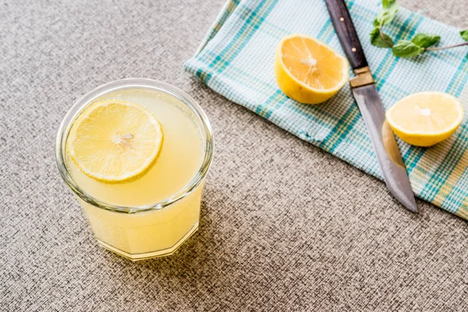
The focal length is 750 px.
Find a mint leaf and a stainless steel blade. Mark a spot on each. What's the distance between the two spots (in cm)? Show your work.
Mint leaf: pixel (406, 49), depth ≈ 54.9 cm
Stainless steel blade: pixel (384, 144), depth ≈ 51.9 cm
Gap across the image ≈ 7.4 cm
Depth gap = 54.9 − 51.9 = 3.0 cm
Straight-line distance = √(gap across the image² + depth gap²) = √(7.4² + 3.0²) = 8.0 cm
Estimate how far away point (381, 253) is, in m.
0.49
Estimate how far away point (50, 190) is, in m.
0.50
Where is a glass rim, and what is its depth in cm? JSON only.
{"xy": [130, 86], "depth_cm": 45.6}
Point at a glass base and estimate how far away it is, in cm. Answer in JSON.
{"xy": [150, 253], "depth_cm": 48.3}
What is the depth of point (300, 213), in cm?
50.4
